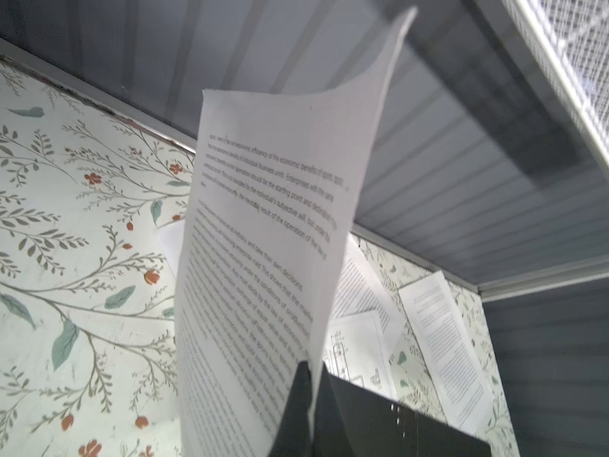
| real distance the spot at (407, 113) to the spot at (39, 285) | 45.3cm |
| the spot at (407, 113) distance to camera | 35.3cm |
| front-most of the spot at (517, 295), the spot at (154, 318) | the spot at (154, 318) |
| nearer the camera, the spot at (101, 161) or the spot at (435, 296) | the spot at (101, 161) |
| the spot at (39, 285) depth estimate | 24.8cm |
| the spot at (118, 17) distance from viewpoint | 29.5cm |
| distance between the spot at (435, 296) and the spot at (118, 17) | 72.2cm |
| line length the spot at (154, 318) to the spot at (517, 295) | 90.0cm |
